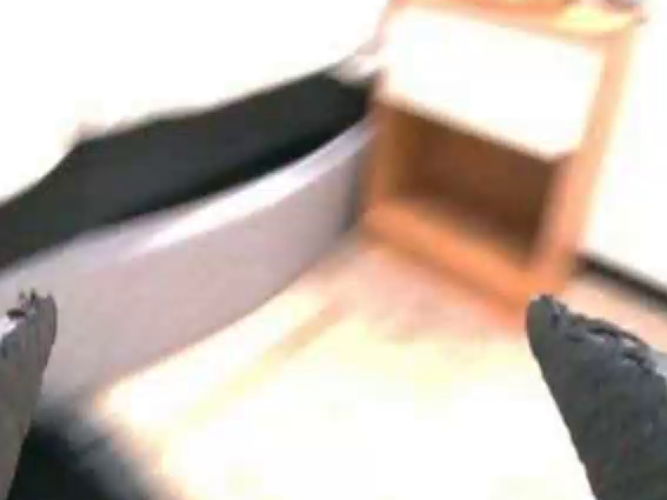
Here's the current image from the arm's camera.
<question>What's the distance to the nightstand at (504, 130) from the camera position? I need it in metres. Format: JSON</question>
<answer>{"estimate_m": 1.108}</answer>
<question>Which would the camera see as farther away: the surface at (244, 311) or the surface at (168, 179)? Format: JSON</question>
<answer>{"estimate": "surface at (244, 311)"}</answer>
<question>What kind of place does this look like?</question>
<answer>It looks like the corner of a bedroom, with bright light on the floor.</answer>
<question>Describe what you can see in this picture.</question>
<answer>A blurry, bright view shows a wooden nightstand with a white front and an open shelf, next to what looks like a bed with a grey frame, with two dark gripper fingers at the sides.</answer>
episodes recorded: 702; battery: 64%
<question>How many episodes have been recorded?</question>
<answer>702 episodes</answer>
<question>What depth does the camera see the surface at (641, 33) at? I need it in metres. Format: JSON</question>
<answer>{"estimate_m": 1.266}</answer>
